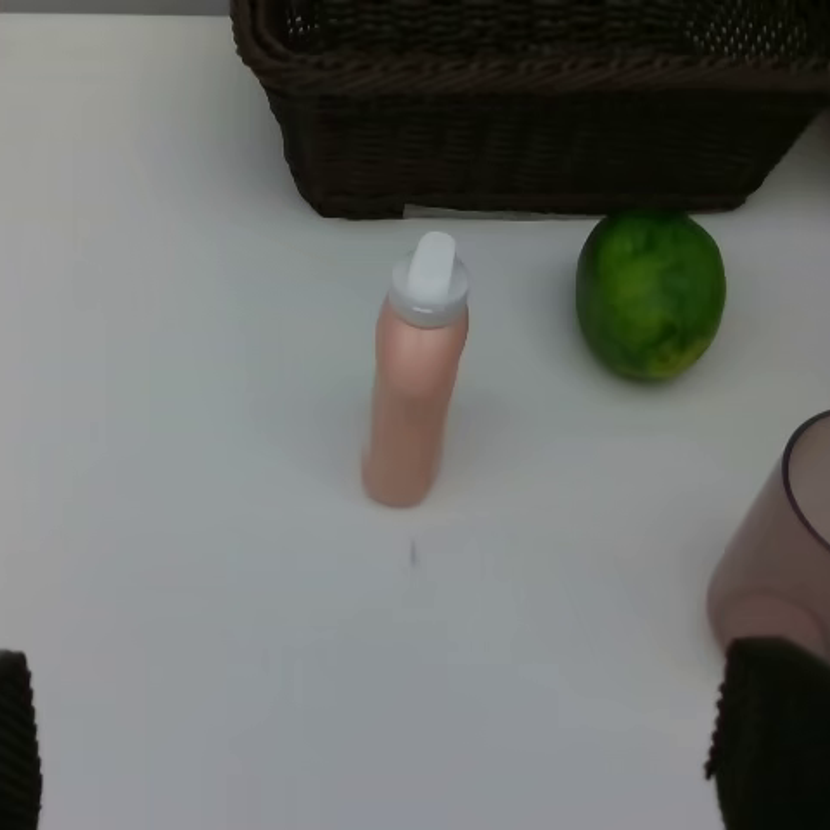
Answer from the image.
With the pink bottle as the reference, the translucent mauve cup lies to the right in the picture.
The answer for where the translucent mauve cup is vertically in the image relative to the dark basket @ (462, 104) is down.
Which way the dark basket @ (462, 104) moves to reach the green fruit @ (651, 275), left or right in the image: right.
The translucent mauve cup is the target; the vertical direction the pink bottle needs to travel in the image is down.
